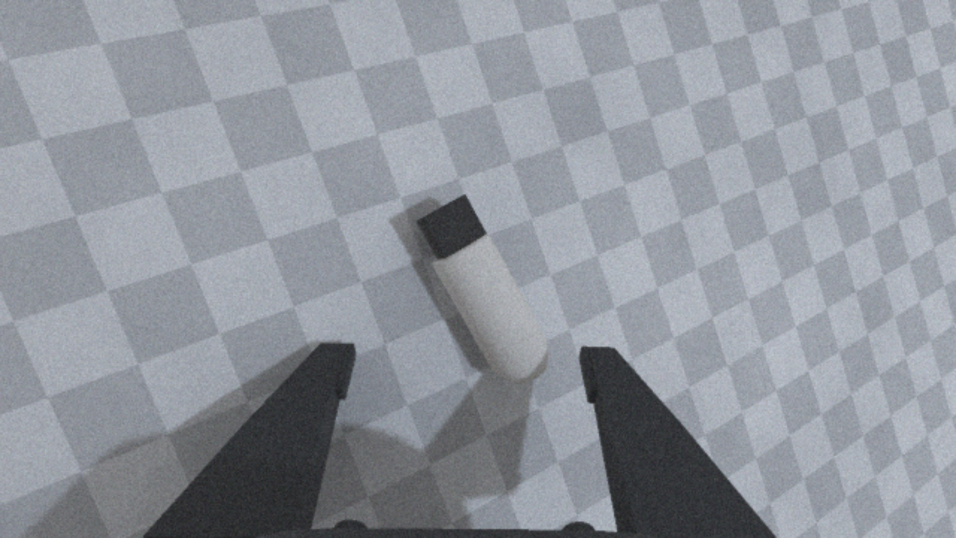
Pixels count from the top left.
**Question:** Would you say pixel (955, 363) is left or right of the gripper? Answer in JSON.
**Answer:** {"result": "right"}

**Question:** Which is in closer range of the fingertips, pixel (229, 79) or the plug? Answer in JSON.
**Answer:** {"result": "plug"}

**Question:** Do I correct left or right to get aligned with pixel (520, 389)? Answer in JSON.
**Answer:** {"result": "right"}

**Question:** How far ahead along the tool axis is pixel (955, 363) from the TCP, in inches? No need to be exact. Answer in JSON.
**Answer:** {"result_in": 2}

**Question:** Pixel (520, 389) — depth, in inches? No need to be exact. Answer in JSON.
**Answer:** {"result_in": 6}

